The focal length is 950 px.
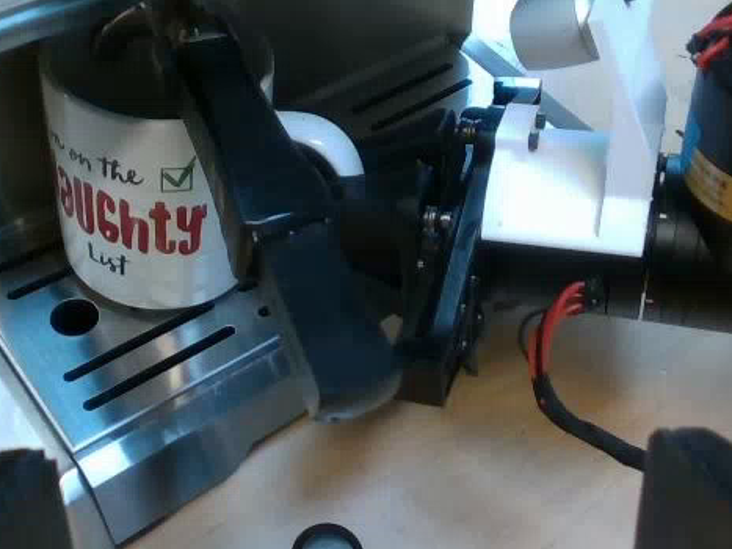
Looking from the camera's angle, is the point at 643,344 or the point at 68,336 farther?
the point at 643,344

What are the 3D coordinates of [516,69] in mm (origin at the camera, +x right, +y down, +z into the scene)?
(79, -108, 510)

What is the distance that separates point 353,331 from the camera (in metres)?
0.21

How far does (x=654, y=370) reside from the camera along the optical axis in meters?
0.46

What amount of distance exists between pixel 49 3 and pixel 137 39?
4.52 inches

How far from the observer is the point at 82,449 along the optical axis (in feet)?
1.11

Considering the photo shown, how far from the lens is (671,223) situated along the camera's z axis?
1.054 feet

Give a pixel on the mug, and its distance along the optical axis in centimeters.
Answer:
(135, 214), 32.7 centimeters

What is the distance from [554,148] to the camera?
336mm

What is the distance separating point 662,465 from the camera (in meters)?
0.11

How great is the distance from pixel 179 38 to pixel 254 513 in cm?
20.3

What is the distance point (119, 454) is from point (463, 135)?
0.17m

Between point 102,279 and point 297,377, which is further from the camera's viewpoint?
point 102,279

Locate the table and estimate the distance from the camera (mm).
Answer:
(521, 524), 398 mm

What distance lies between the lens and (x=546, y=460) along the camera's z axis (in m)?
0.42

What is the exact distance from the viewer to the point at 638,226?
1.051ft

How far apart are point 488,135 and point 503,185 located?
0.84 inches

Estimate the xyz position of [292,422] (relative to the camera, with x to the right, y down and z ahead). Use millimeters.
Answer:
(-32, 65, 416)

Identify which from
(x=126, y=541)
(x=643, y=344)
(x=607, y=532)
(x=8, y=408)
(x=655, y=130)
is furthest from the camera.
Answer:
(x=643, y=344)
